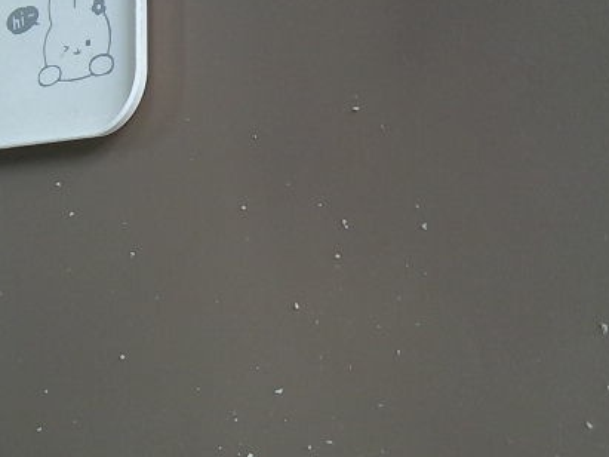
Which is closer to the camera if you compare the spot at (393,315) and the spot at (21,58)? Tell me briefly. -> Should be the spot at (393,315).
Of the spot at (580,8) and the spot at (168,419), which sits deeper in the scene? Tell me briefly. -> Looks like the spot at (168,419).
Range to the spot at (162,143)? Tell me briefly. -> Somewhere near 35.3 cm.
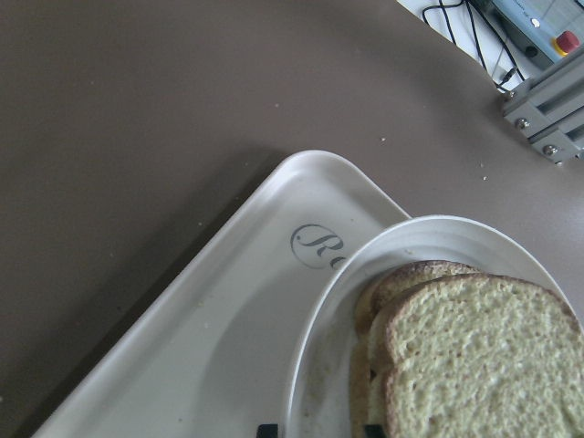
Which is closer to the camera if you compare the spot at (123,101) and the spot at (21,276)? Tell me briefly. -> Should be the spot at (21,276).
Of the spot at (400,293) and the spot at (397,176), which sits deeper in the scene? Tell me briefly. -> Looks like the spot at (397,176).
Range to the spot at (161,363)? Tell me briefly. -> Somewhere near 17.4 cm.
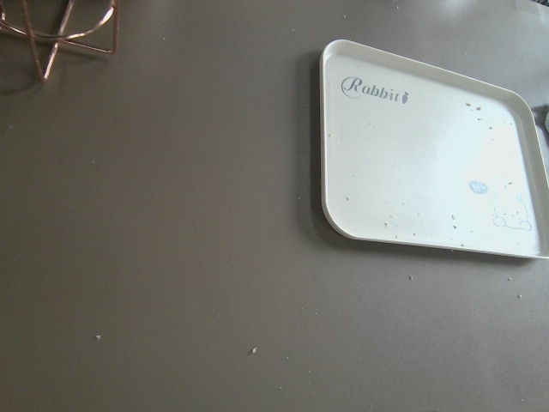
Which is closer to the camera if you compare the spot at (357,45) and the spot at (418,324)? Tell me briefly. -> Should be the spot at (418,324).
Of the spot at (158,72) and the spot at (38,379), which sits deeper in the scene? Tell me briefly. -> Looks like the spot at (158,72).
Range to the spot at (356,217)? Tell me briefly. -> Somewhere near 37.5 cm.
